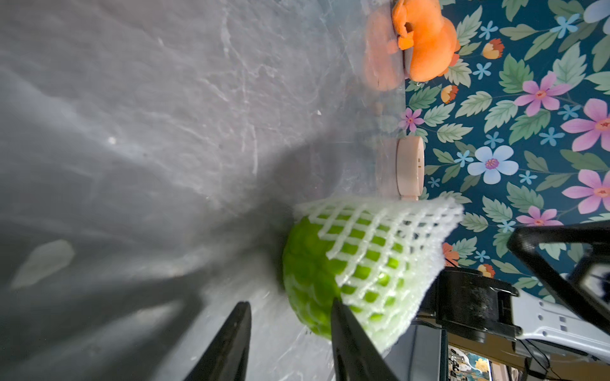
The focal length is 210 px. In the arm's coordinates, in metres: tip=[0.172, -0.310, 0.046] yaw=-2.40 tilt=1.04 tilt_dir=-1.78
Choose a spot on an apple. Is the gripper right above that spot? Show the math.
Apple: at (307, 264)
Where the gripper would land: (240, 292)
Error right in the image: about 0.016 m
Error up in the image: about 0.016 m
Image right, in the arm's axes = (cos(yaw), sin(yaw)) = (cos(-2.40), sin(-2.40)) = (-0.737, -0.675)
Image up, in the arm's axes = (-sin(yaw), cos(yaw)) = (0.675, -0.737)
Move = error right * image right + error up * image up = 0.016 * (-0.737, -0.675) + 0.016 * (0.675, -0.737) = (-0.001, -0.023) m
New position = tip + move = (0.172, -0.310) + (-0.001, -0.023) = (0.171, -0.333) m
Length of the move = sqrt((-0.001)^2 + (-0.023)^2) = 0.023 m
Lined up (within 0.02 m)? 0.023 >= 0.02, so no
